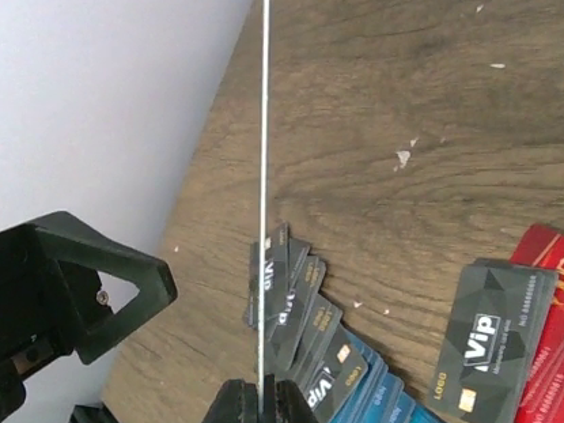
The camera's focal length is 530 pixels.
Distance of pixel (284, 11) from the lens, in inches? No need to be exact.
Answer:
25 in
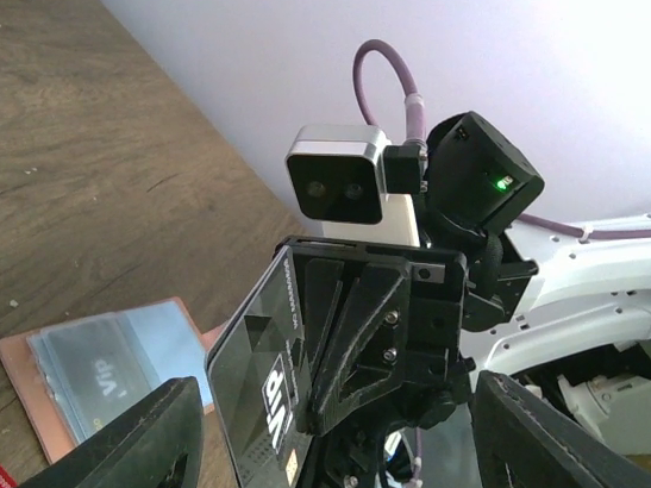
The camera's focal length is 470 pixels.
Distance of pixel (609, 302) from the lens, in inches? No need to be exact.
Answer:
17 in
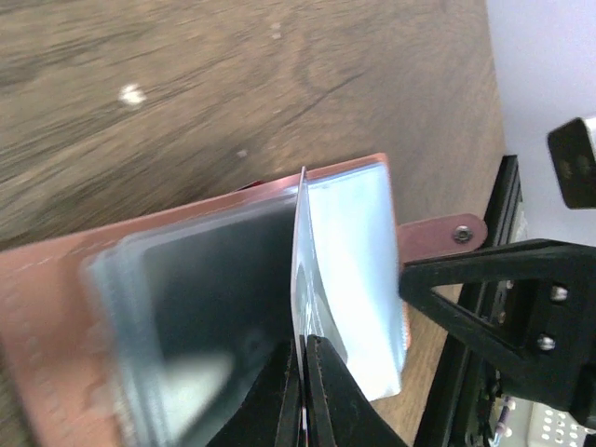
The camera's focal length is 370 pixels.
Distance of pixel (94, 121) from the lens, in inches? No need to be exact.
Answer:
3 in
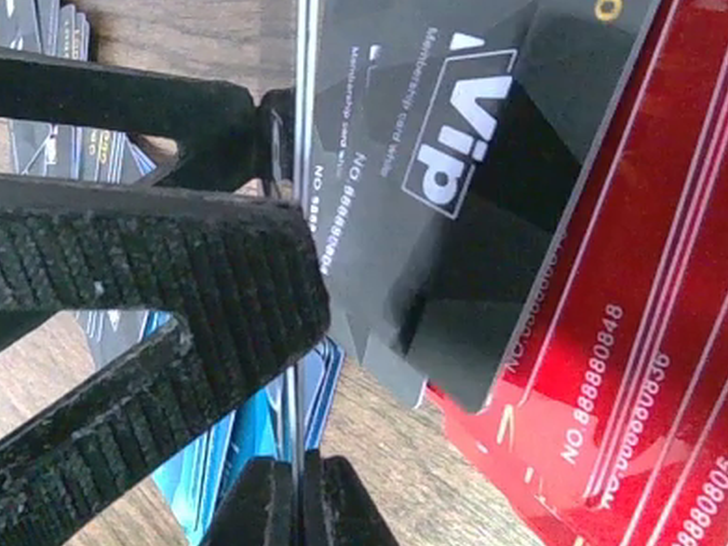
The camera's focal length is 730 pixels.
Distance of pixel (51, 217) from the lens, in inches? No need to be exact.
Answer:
2 in
